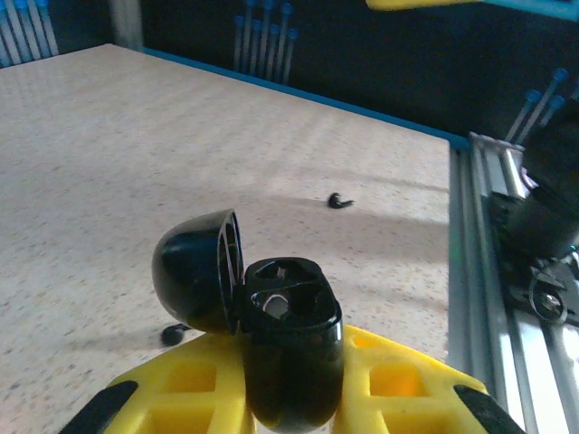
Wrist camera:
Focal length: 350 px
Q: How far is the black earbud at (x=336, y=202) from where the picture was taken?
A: 39.1 cm
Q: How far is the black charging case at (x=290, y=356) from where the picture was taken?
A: 6.0 cm
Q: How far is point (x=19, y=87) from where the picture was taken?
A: 51.4 cm
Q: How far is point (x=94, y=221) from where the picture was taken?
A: 32.4 cm
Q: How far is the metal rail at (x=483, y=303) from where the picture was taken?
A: 33.0 cm
